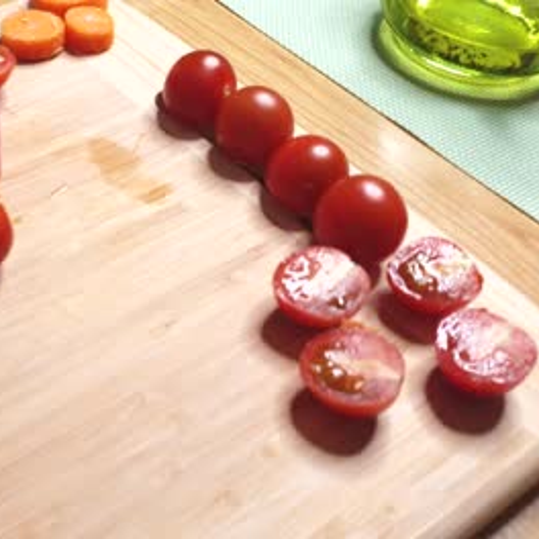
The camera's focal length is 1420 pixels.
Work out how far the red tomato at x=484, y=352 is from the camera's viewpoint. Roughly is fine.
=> 39 centimeters
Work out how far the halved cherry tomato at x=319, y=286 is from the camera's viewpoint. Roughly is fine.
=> 41 centimeters
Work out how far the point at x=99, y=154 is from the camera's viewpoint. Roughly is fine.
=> 46 centimeters
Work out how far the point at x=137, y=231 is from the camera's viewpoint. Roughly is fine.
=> 43 centimeters
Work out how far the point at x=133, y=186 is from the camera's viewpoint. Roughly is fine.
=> 45 centimeters
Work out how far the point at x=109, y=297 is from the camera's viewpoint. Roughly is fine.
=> 41 centimeters
